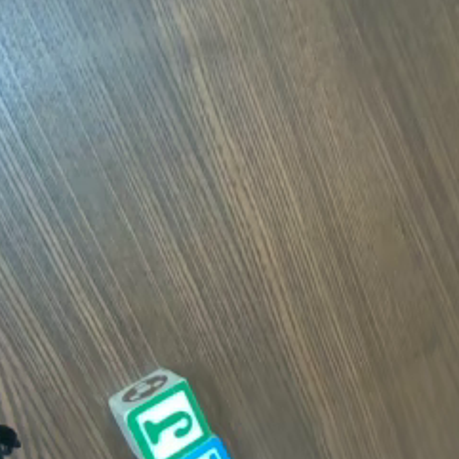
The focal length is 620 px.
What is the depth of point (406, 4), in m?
0.377
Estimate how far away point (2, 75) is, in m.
0.262
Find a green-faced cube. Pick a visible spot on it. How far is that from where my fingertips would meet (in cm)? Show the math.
Where the fingertips would meet: at (297, 437), depth ~ 9.5 cm
Green-faced cube: at (157, 410), depth ~ 25.8 cm
Forward = object depth - fingertip depth = 25.8 - 9.5 = 16.3 cm
Right of the fingertips ~ -6.0 cm
Down from the fingertips ~ 4.6 cm
Total distance = sqrt(forward**2 + right**2 + down**2) = sqrt(16.3**2 + (-6.0)**2 + 4.6**2) = 18.0 cm
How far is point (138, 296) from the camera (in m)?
0.286
